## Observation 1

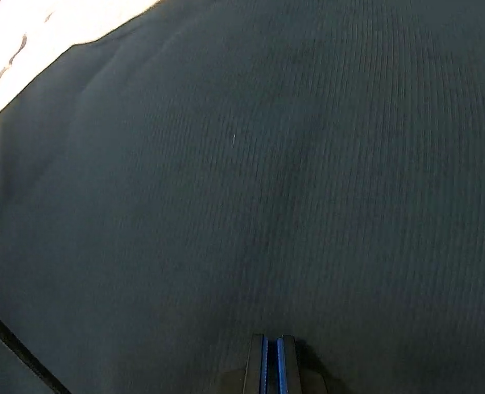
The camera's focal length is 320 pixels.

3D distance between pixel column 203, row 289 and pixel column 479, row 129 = 14.5cm.
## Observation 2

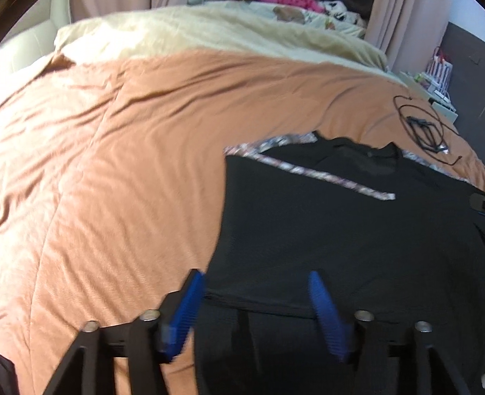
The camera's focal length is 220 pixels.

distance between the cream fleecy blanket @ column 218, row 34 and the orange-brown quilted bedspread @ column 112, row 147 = 51.2cm.
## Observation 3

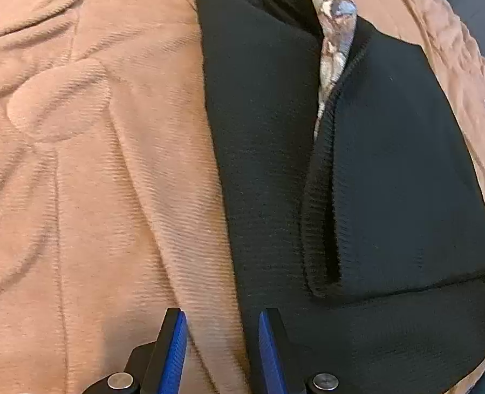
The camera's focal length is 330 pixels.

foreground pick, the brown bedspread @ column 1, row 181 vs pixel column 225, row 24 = The brown bedspread @ column 1, row 181.
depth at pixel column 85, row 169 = 13.5cm.
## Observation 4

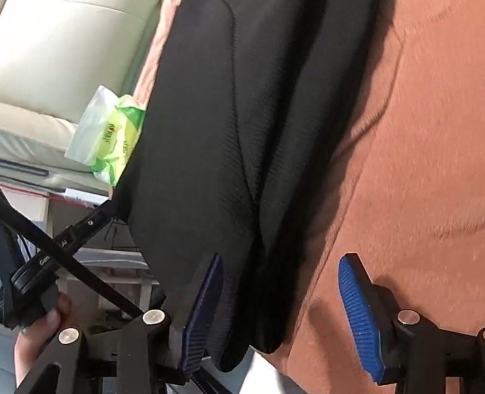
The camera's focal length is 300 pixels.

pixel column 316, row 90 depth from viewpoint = 13.1cm.
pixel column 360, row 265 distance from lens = 10.4cm.
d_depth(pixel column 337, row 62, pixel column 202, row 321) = 3.4cm.
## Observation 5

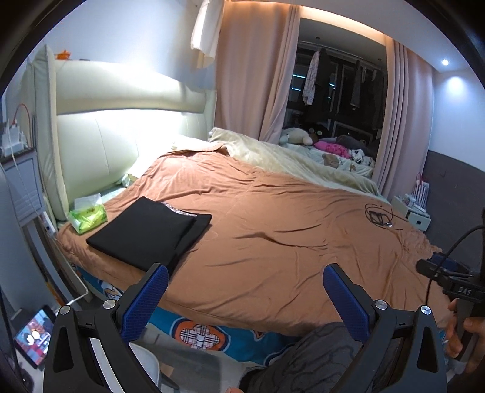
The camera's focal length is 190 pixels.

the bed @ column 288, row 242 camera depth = 58.2cm.
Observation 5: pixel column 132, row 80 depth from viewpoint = 66.5cm.
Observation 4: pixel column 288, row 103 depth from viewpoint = 14.2cm.
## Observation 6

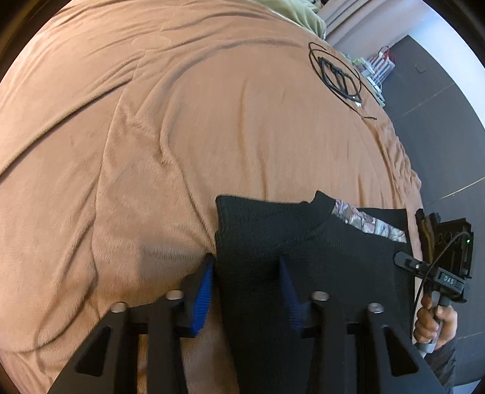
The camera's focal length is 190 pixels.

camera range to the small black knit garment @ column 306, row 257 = 12.8cm.
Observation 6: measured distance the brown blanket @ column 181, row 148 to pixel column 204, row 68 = 11.5cm.
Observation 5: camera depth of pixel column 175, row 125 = 117.1cm.
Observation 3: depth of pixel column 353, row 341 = 14.2cm.
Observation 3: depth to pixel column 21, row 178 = 12.1cm.
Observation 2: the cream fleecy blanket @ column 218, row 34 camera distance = 54.8cm.
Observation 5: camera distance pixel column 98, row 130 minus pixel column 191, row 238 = 7.2cm.
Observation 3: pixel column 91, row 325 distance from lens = 11.3cm.
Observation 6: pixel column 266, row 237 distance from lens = 12.1cm.
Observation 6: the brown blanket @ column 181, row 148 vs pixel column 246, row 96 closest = The brown blanket @ column 181, row 148.
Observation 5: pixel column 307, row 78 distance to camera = 167.3cm.
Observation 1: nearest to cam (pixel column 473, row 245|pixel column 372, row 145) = Pixel column 473, row 245.
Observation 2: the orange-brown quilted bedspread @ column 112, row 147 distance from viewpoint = 31.0cm.
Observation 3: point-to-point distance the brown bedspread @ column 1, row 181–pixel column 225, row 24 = 15.0cm.
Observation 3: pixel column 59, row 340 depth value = 10.6cm.
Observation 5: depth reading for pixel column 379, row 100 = 150.8cm.
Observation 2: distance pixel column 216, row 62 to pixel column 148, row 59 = 21.1cm.
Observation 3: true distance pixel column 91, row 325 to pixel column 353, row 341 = 11.8cm.
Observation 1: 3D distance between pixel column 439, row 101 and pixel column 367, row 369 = 11.8cm.
